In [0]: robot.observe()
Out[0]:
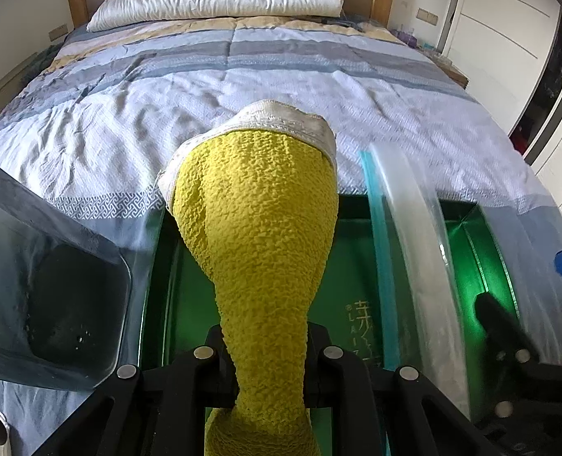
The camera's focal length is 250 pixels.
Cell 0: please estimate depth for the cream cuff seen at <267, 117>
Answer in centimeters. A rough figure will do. 10 centimetres.
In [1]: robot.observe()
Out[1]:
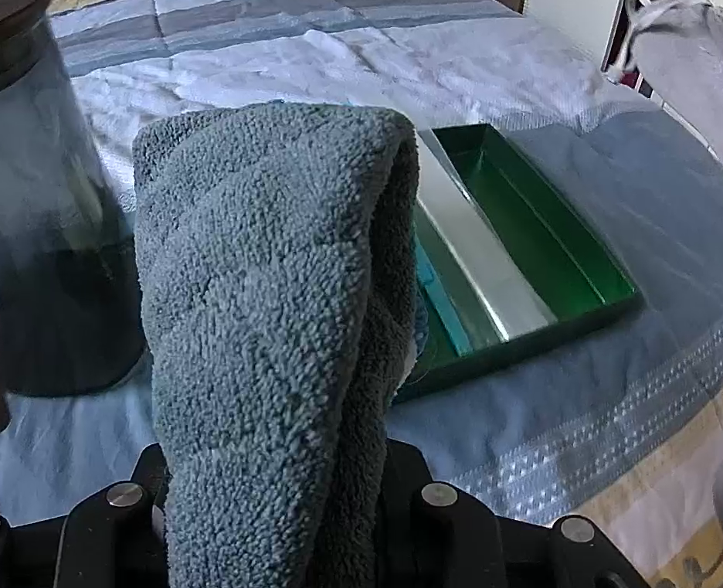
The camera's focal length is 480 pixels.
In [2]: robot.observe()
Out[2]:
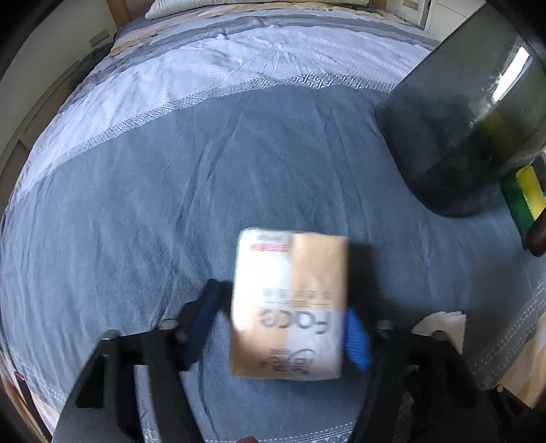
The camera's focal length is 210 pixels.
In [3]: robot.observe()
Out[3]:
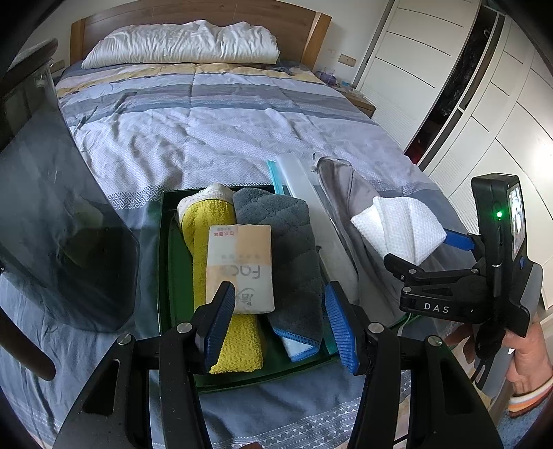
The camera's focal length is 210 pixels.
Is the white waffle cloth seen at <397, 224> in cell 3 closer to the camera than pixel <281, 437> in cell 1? No.
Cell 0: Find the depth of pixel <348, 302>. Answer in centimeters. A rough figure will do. 18 centimetres.
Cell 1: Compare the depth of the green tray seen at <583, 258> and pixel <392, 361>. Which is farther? The green tray seen at <583, 258>.
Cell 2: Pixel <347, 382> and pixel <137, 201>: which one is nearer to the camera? Pixel <347, 382>.
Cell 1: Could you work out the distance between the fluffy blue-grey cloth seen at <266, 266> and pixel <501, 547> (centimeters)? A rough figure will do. 6 centimetres.
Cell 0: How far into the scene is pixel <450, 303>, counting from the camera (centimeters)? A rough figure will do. 15 centimetres.
